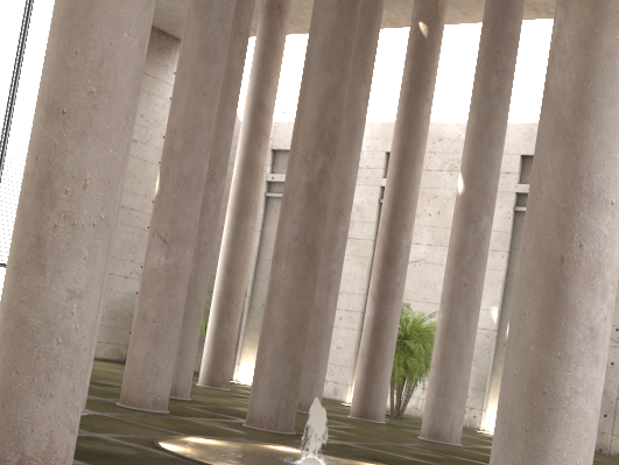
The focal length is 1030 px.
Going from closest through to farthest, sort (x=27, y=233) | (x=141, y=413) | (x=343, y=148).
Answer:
(x=27, y=233) → (x=141, y=413) → (x=343, y=148)

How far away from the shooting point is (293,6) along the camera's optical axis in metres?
28.4

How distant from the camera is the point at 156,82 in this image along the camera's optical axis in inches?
1282

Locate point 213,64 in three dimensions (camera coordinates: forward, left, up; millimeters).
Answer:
(17187, 1594, 2786)

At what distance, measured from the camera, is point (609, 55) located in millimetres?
8471

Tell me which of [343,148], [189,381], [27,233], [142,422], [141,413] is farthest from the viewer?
[343,148]

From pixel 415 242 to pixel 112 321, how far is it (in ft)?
31.8

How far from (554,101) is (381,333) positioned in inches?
599

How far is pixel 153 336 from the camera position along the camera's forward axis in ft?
54.5

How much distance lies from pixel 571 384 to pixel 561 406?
192mm

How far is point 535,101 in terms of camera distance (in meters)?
28.0

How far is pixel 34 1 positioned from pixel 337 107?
47.8 ft

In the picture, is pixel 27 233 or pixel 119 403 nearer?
pixel 27 233

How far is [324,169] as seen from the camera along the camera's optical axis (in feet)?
55.9

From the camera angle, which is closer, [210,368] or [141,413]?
[141,413]

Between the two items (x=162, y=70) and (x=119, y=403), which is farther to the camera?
(x=162, y=70)

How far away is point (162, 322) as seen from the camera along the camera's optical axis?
1666 centimetres

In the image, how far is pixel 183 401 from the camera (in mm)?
19865

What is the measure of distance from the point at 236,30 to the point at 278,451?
1019 centimetres

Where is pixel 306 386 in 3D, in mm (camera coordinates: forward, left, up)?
(22485, 82, -3355)

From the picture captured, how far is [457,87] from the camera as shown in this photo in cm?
2936

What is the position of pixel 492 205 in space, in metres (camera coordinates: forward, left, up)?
(20.96, -3.65, 0.53)

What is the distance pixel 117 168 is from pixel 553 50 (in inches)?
148
